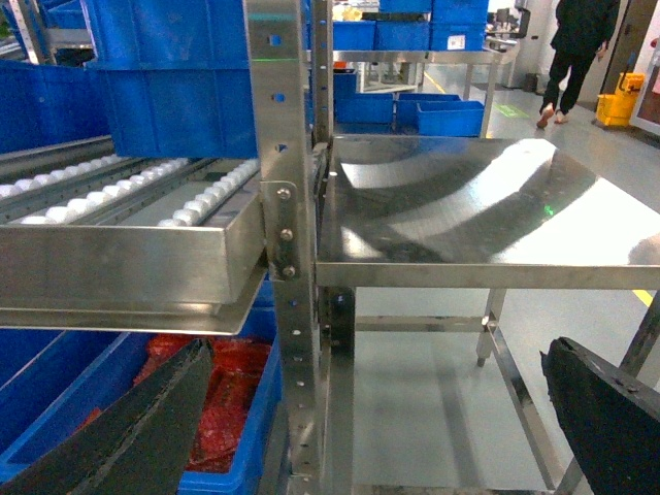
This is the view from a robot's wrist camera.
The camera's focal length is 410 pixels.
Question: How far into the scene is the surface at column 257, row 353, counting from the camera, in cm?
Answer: 90.5cm

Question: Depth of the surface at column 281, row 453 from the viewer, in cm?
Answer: 73.8cm

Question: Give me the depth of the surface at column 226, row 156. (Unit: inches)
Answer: 30.6in

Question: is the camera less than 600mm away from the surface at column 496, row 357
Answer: no

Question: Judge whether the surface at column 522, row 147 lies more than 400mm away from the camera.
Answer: yes

